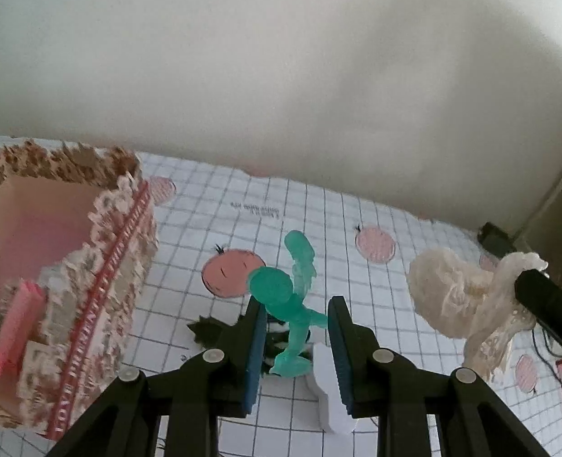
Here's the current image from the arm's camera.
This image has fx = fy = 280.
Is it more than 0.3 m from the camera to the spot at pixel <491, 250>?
yes

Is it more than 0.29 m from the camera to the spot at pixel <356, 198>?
yes

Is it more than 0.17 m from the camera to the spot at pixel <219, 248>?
yes

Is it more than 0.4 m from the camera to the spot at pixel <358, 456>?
no

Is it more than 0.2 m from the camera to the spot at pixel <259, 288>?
no

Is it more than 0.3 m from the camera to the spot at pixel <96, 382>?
no

